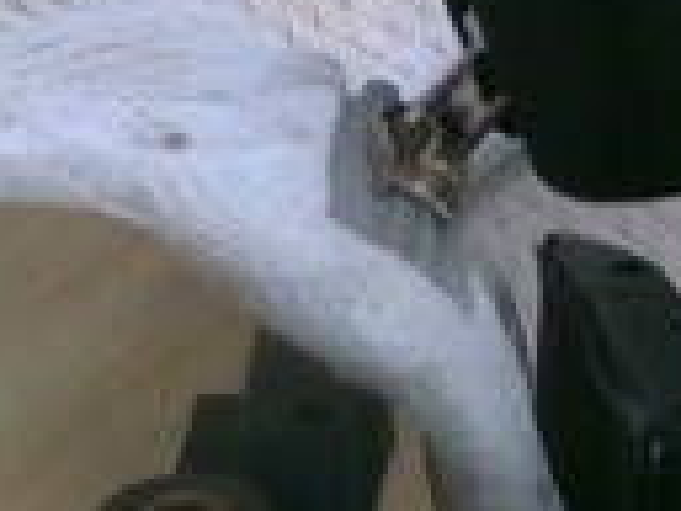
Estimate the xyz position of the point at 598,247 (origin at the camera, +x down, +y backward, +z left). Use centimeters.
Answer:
(-0.1, -10.1, -2.3)

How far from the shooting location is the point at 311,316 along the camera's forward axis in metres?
0.082

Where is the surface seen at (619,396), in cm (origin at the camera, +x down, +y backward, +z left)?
(1.0, -8.0, -1.9)

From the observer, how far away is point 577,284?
0.095 meters

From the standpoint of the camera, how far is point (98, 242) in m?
0.141

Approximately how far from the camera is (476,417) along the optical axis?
0.084m

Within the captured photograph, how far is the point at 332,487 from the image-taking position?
0.076 metres

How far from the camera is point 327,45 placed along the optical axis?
16.6cm

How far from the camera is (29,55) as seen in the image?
0.121 metres

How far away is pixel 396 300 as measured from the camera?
0.083 m

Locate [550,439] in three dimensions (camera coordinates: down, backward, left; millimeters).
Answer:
(15, -94, -17)

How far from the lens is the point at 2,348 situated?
130 mm
